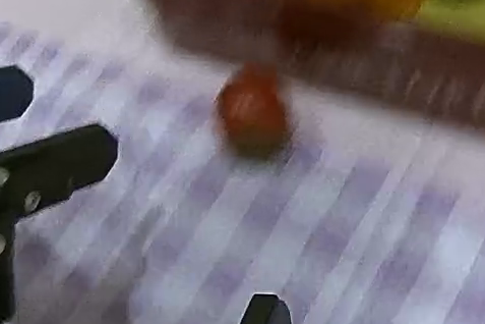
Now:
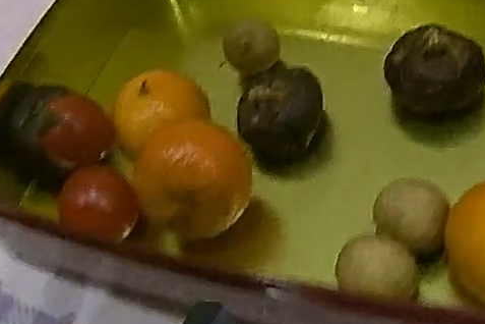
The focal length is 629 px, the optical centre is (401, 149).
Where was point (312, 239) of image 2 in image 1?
hidden
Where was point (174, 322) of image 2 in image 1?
[340, 108]
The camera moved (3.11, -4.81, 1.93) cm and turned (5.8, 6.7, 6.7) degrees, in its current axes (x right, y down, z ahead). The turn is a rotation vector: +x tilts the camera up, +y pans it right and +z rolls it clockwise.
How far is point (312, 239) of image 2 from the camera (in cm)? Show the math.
Match in image 1: hidden, so can't triangulate
Depth ≈ 21.9 cm
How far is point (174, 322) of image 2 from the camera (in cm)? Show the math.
Match in image 1: (340, 108)
Lens distortion: too large to triangulate
Depth ≈ 20.4 cm
